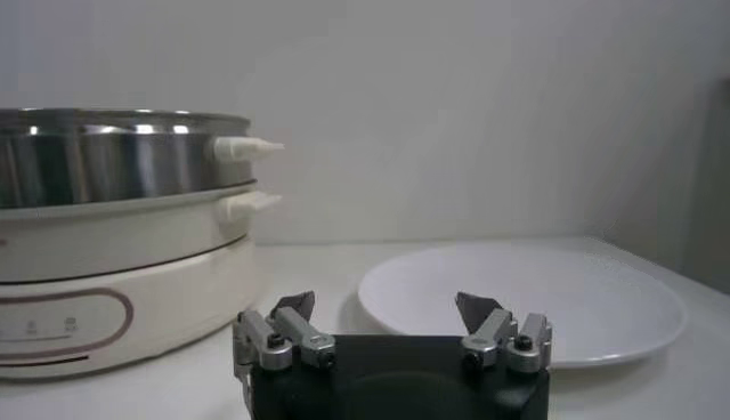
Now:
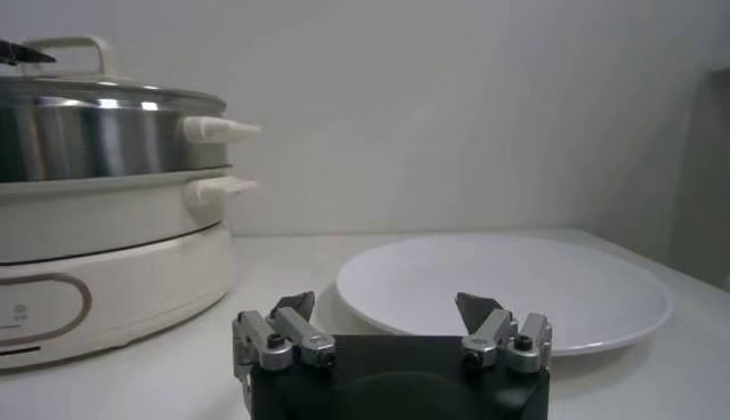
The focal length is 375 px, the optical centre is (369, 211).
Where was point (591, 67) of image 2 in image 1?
[605, 76]
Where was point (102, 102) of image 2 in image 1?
[138, 127]
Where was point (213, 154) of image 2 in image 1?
[240, 171]
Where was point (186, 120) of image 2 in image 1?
[216, 141]
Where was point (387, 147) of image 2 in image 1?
[402, 157]
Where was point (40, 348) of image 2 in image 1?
[88, 357]
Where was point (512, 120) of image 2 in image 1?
[526, 129]
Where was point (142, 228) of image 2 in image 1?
[175, 245]
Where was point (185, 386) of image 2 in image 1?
[219, 394]
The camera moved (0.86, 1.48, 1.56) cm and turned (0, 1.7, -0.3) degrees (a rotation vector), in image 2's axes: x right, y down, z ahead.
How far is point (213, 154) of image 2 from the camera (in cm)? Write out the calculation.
Same point in image 1: (240, 171)
Lens distortion: small
With the camera's turn undone = (240, 171) rotated by (0, -1.7, 0.3) degrees = (228, 170)
Shift in y = 170 - 154 = 16 px
Pixels from centre = 170 - 211 = -41 px
Depth = (focal length · move down - pixels from centre · move ahead) / shift = (375 · 1.48 - (-41) · 1.56) / 16 = (555 - (-63.96)) / 16 = 618.96 / 16 = 38.7 cm
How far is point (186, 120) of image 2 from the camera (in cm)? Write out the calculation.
Same point in image 1: (216, 141)
Lens distortion: small
With the camera's turn undone = (216, 141) rotated by (0, -1.7, 0.3) degrees = (203, 139)
Shift in y = 139 - 120 = 19 px
Pixels from centre = 139 - 211 = -72 px
Depth = (focal length · move down - pixels from centre · move ahead) / shift = (375 · 1.48 - (-72) · 1.56) / 19 = (555 - (-112.32)) / 19 = 667.32 / 19 = 35.1 cm
